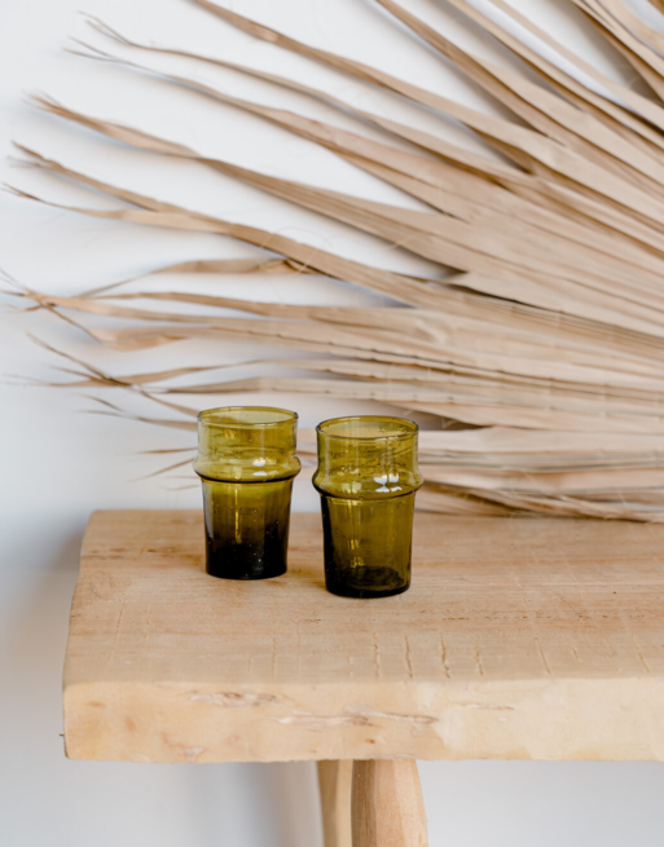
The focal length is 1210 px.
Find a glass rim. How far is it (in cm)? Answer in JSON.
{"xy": [387, 436], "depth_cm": 77.9}
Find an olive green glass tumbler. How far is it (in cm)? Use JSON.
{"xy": [368, 503], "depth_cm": 76.6}
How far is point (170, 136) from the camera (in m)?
0.892
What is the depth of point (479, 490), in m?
0.921
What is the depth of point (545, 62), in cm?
88.5
